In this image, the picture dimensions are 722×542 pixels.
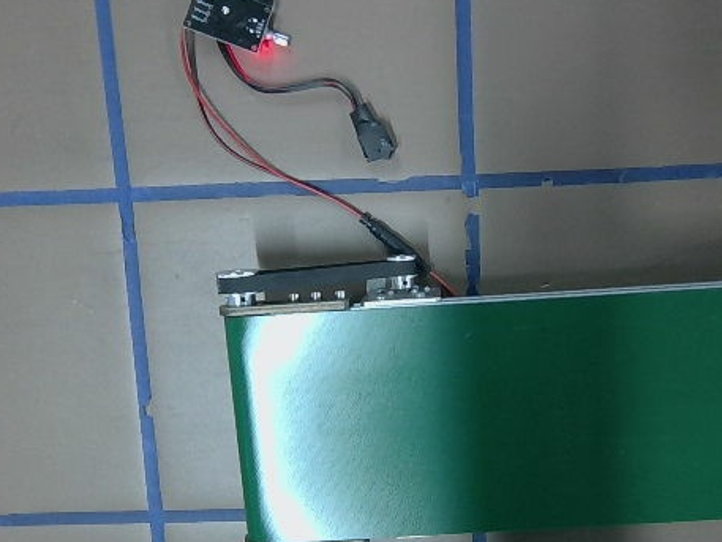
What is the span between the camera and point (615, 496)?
17.37 inches

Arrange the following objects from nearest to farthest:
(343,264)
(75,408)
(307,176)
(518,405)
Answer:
(518,405), (343,264), (307,176), (75,408)

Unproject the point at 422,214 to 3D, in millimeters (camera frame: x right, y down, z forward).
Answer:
(43, -39, 508)

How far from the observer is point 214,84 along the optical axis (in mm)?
510

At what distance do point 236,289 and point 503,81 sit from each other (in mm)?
224

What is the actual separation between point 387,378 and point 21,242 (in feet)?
0.926

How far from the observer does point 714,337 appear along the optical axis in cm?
42.7

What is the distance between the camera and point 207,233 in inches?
20.60

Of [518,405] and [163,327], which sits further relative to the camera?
[163,327]

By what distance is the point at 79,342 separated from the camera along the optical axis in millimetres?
541

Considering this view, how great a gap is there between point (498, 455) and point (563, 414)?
1.87 inches

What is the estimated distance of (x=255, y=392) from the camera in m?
0.456

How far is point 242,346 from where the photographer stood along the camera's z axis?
0.453m

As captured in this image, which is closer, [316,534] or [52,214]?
[316,534]

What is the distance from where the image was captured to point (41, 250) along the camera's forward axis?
535 millimetres

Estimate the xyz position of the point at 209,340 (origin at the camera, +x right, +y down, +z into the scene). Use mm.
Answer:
(-108, 50, 532)

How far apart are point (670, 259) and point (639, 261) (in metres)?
0.022

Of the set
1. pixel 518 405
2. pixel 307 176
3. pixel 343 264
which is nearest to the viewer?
pixel 518 405

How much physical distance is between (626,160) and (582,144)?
3.2cm

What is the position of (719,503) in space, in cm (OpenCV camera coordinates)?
(22.4, 14.5, 43.6)

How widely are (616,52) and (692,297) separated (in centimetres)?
17.3

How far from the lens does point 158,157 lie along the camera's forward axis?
0.520m

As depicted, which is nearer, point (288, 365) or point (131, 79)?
point (288, 365)
